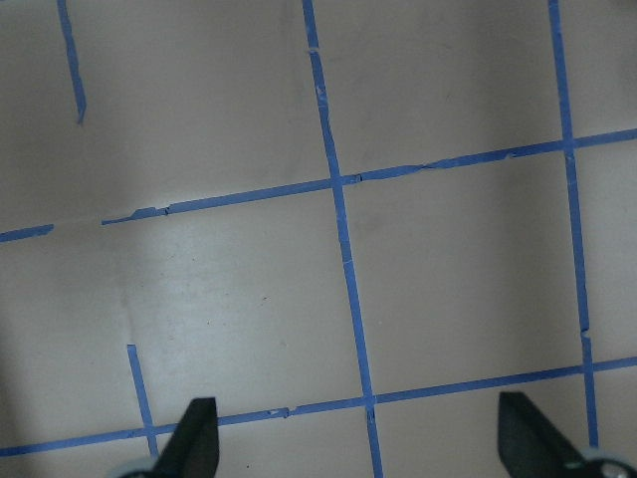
Between the spot at (x=536, y=47) and the table seen at (x=360, y=444), how far is it (centimetres)? -> 45.8 cm
Distance of the spot at (x=289, y=359) from the lens (centimetres)? -> 50.7 cm
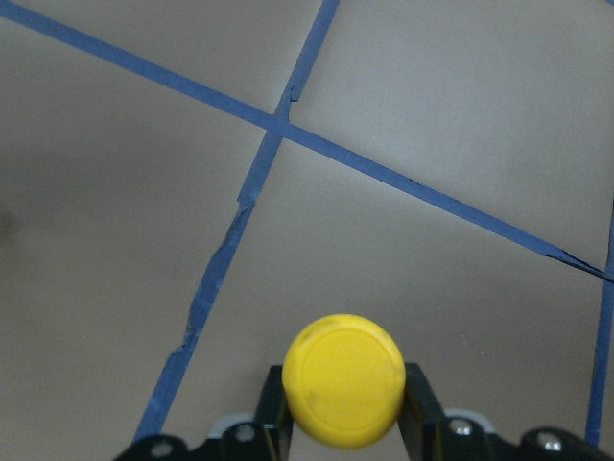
Between the yellow button seen at (x=345, y=380) and the spot at (x=184, y=368), how far is it (centimetres)? -> 10.5 cm
Distance of the spot at (x=245, y=20) from the lens (centimetres)? -> 26.4 cm
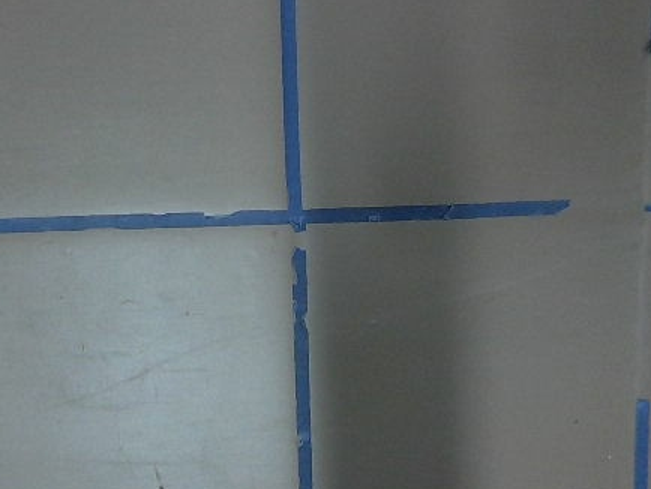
Between the spot at (x=248, y=371) and the spot at (x=390, y=5), how far is it (centimetres)? -> 27.2 cm
Distance of the spot at (x=227, y=72) from the lens (centimetres)? -> 47.7 cm
